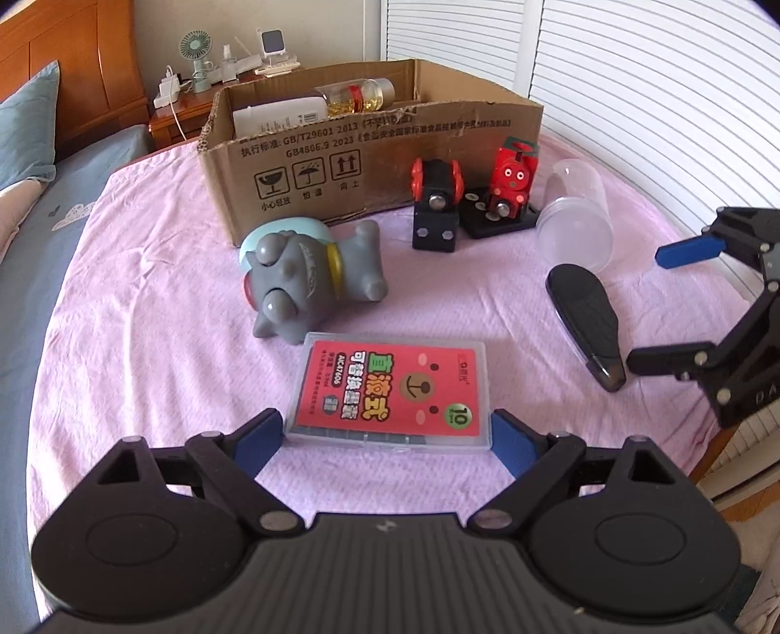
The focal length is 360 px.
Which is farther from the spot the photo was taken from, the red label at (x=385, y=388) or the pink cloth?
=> pink cloth
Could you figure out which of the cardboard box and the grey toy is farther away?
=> cardboard box
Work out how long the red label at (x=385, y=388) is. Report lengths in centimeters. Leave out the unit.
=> 7.6
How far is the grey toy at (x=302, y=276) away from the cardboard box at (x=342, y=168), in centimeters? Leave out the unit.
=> 9.7
